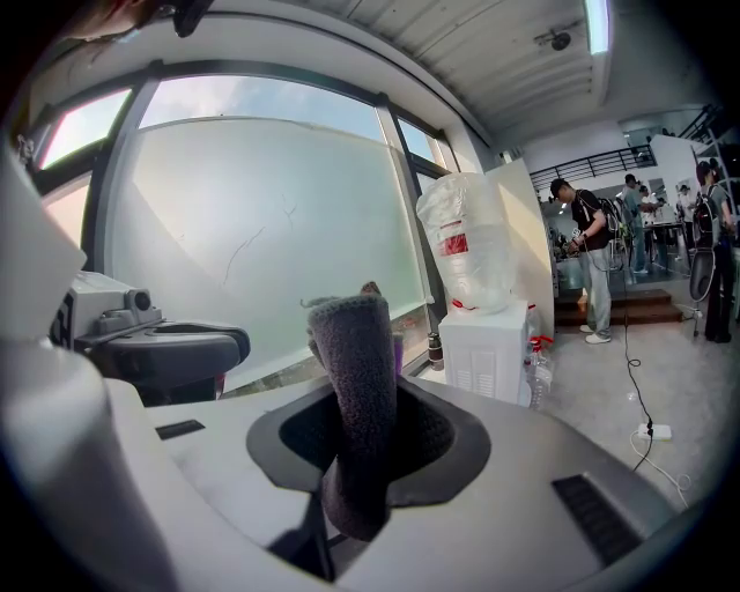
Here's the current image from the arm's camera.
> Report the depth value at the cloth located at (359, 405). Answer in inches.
I'd estimate 2.8 in.
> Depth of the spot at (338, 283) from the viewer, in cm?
About 84.5 cm.
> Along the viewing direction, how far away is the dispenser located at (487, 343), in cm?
It's 47.5 cm away.
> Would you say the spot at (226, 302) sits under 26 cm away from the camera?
no
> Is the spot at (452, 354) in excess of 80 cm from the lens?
no
